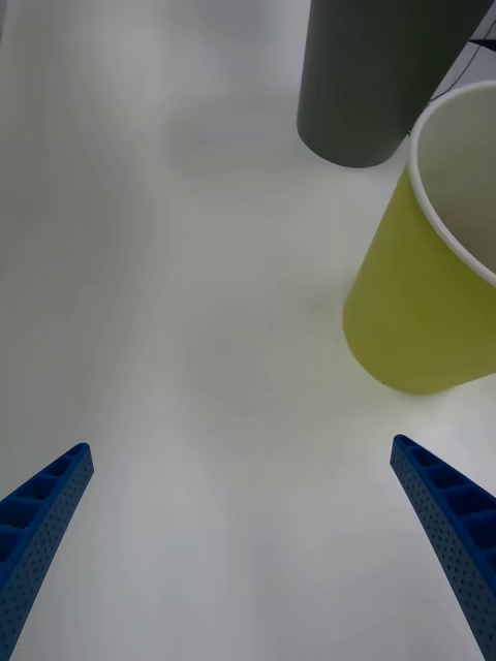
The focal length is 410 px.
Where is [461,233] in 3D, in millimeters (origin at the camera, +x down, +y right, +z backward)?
(-106, 231, -429)

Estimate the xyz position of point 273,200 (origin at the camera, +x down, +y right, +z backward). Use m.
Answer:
(-0.179, 0.040, -0.548)

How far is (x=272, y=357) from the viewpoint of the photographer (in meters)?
0.451

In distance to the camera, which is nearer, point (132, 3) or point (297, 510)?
point (297, 510)

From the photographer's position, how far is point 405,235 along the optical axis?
28.8cm

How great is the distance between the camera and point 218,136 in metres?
0.589

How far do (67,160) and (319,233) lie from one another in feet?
1.143

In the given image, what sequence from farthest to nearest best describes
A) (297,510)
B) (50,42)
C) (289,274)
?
(50,42) → (289,274) → (297,510)

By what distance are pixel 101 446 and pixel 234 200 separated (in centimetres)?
34.6

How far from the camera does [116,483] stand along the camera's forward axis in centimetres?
37.8

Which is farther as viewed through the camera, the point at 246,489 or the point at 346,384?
the point at 346,384

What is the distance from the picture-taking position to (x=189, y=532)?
36.9 centimetres

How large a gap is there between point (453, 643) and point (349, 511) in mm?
133

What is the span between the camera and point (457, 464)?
41.4 centimetres

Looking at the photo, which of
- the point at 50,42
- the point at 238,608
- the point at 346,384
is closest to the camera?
the point at 238,608

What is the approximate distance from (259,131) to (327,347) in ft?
1.164

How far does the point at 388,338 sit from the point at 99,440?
29.2 cm

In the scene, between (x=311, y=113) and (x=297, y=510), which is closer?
(x=297, y=510)

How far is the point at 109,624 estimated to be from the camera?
0.332 m

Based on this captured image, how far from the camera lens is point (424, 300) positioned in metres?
0.299

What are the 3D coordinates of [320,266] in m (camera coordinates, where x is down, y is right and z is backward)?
(-0.083, 0.096, -0.508)

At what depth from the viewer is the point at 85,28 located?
0.657m

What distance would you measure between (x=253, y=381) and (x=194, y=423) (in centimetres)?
7.7
